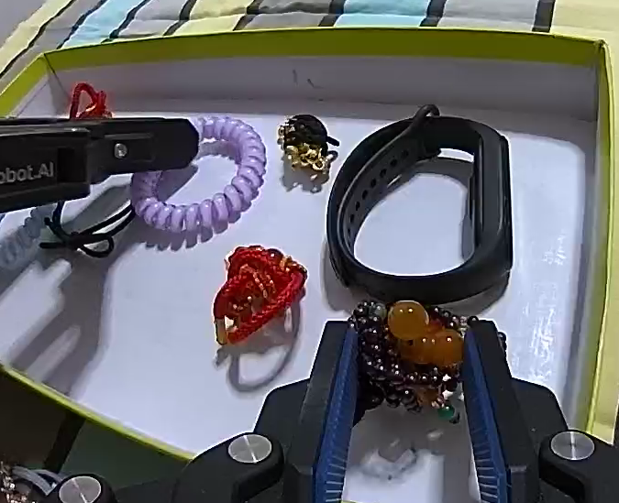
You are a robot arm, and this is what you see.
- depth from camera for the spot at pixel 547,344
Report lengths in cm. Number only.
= 13.8
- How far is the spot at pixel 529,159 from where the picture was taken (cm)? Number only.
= 17.6
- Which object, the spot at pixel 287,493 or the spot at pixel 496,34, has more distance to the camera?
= spot at pixel 496,34
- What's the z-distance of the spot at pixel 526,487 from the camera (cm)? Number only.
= 6.9
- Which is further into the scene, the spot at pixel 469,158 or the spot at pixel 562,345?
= spot at pixel 469,158
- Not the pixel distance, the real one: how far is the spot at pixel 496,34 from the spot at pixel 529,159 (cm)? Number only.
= 4.5
